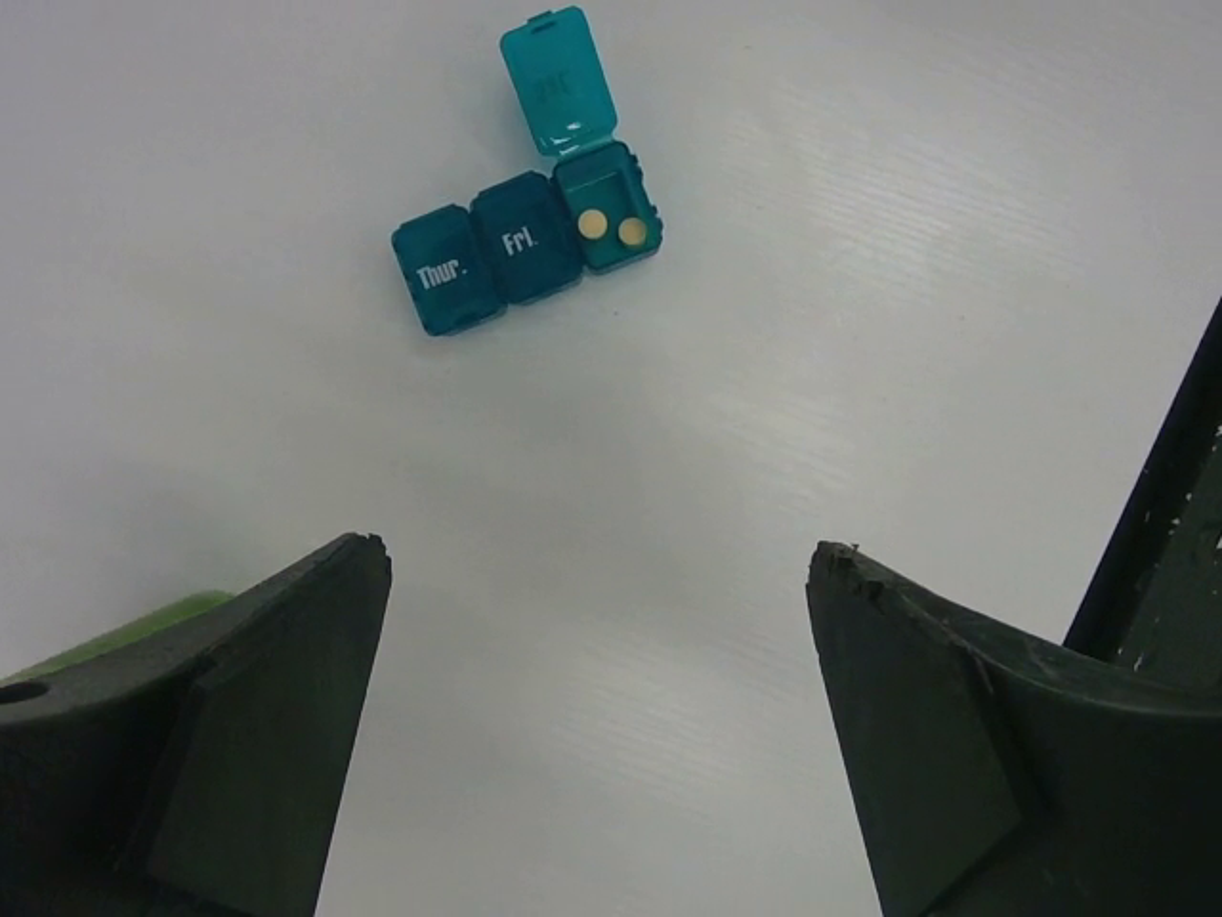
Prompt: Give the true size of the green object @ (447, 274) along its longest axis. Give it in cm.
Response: 4.0 cm

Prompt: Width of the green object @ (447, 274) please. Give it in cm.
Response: 2.7 cm

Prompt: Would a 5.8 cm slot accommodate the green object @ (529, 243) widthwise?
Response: yes

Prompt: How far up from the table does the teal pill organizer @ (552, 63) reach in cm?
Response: 3.7 cm

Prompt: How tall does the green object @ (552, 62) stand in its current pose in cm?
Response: 3.7 cm

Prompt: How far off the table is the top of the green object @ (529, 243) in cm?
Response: 2.2 cm

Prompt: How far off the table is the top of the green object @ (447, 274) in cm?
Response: 2.2 cm

